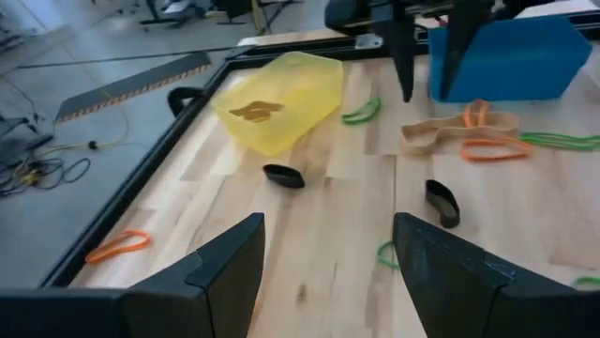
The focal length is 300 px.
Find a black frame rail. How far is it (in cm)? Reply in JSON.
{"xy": [248, 56], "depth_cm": 68.3}
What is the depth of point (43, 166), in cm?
224.5
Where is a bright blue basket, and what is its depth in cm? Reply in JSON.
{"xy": [534, 69], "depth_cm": 39.7}
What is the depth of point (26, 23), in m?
4.367
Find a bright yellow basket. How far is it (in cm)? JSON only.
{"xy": [276, 92], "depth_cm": 53.4}
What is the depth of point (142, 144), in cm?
220.0
